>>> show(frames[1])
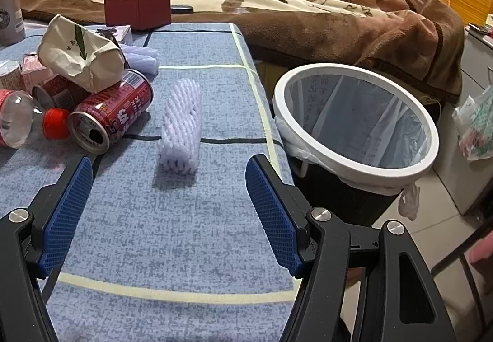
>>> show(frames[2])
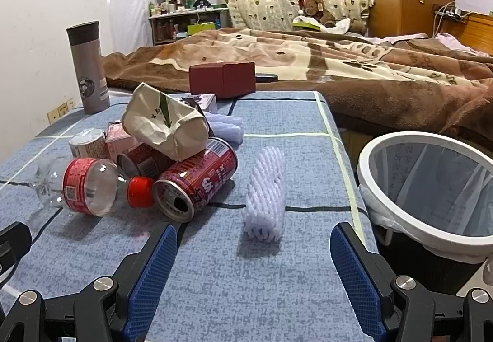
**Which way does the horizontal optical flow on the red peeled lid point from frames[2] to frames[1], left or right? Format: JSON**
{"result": "left"}

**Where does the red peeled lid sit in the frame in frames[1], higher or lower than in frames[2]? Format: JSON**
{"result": "higher"}

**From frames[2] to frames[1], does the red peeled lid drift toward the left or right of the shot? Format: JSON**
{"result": "left"}

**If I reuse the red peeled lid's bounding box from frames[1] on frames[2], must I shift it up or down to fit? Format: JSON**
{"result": "down"}

